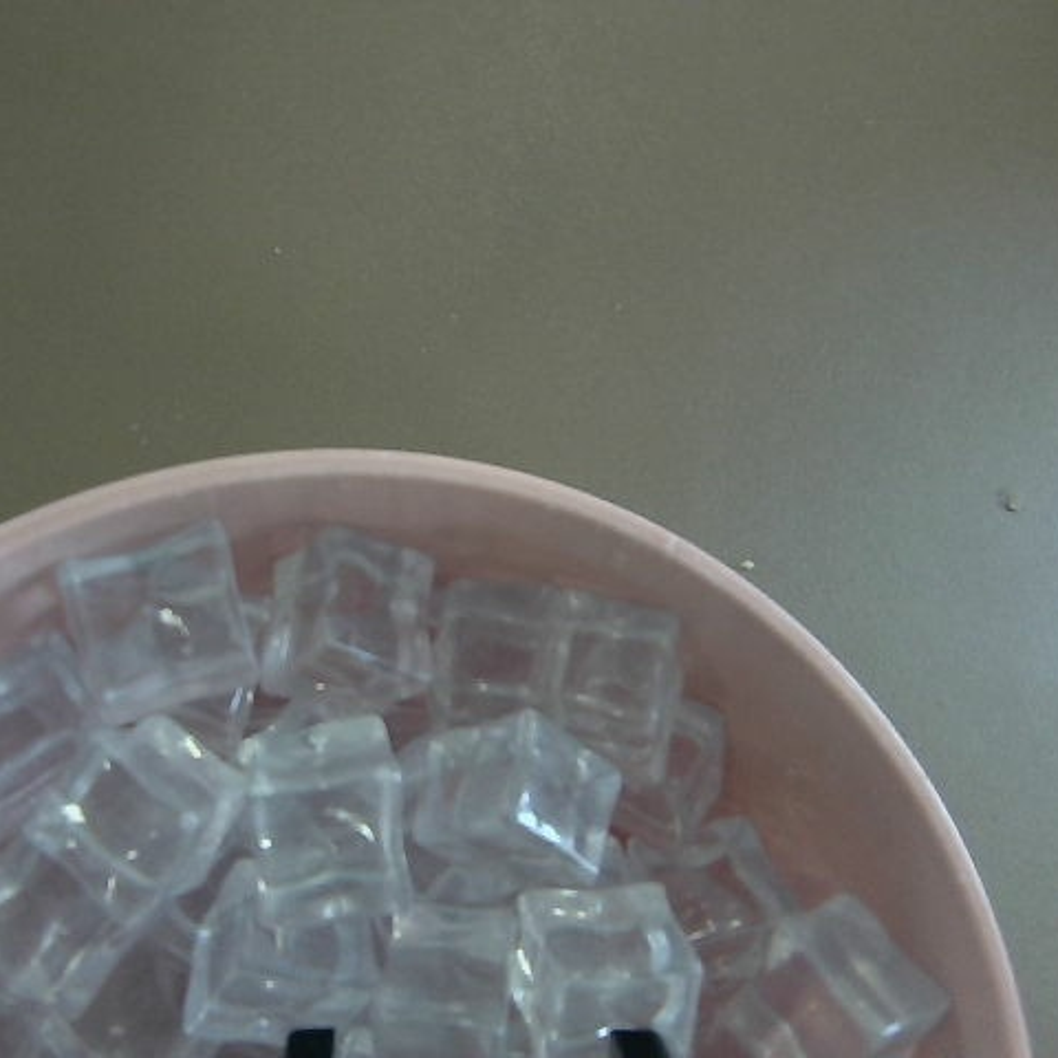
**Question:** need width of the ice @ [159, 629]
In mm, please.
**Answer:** About 25 millimetres

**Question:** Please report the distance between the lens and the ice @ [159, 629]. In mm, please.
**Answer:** About 156 millimetres

